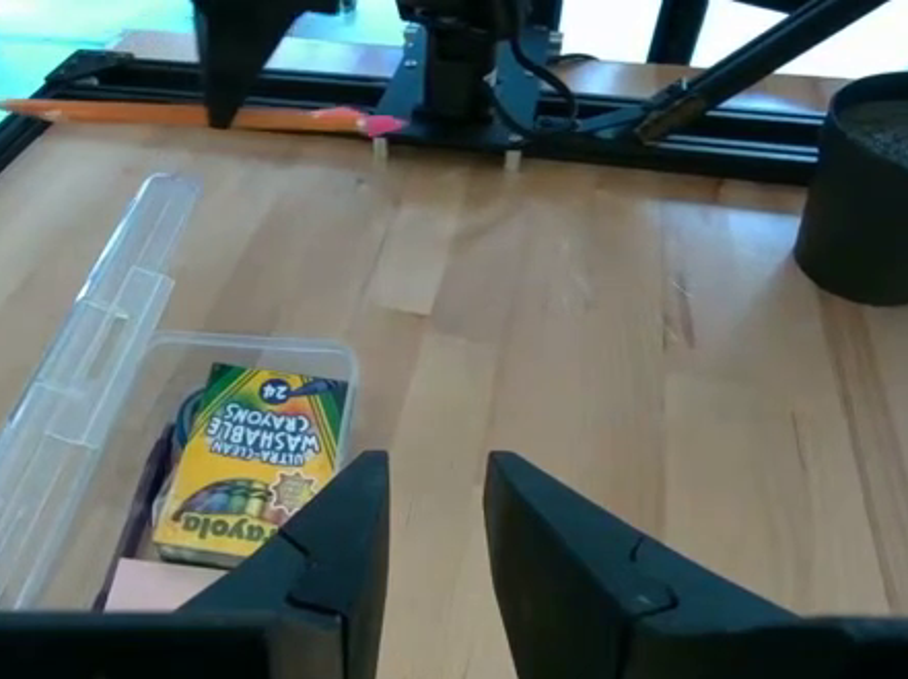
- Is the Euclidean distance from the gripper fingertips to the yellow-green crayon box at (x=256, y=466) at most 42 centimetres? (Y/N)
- Y.
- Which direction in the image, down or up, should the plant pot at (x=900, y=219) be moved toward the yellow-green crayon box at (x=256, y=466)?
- Down.
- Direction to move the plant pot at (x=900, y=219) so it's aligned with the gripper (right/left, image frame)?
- Left.
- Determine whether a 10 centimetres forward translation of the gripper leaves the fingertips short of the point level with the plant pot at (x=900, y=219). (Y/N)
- Y.
